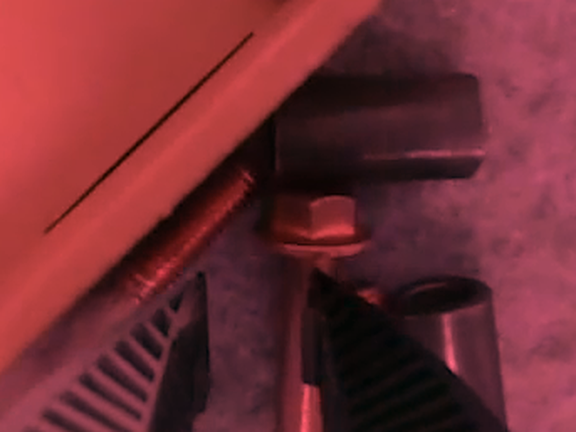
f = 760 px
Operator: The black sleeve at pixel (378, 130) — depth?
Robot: 0.123 metres.
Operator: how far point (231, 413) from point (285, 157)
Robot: 0.054 metres.
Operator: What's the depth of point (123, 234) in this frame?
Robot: 0.096 metres.
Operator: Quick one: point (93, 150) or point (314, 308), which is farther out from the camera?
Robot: Point (93, 150).
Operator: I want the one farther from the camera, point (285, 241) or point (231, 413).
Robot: Point (231, 413).
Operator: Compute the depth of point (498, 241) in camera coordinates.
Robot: 0.143 metres.
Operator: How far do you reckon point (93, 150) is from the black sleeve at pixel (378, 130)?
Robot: 0.052 metres.
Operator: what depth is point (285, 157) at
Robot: 0.123 metres.
